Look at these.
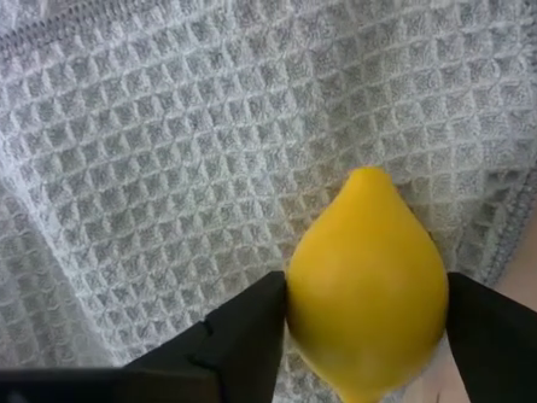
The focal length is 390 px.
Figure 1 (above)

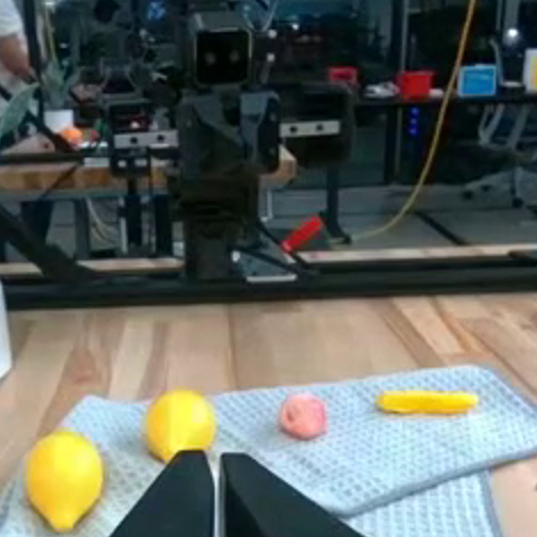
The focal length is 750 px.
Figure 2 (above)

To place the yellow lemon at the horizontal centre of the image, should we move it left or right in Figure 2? Right.
